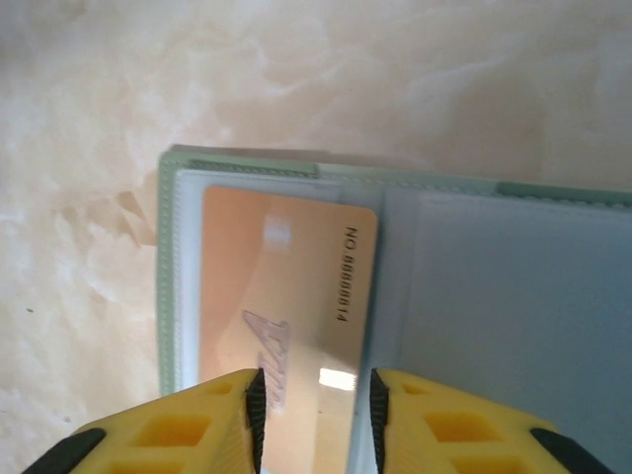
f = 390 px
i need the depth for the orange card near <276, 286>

Roughly 4 in from the viewpoint.

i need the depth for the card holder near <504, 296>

Roughly 3 in from the viewpoint.

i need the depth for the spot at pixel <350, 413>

Roughly 4 in from the viewpoint.

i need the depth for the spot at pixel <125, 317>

Roughly 6 in from the viewpoint.

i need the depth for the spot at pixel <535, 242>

Roughly 3 in from the viewpoint.

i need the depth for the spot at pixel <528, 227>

Roughly 3 in from the viewpoint.

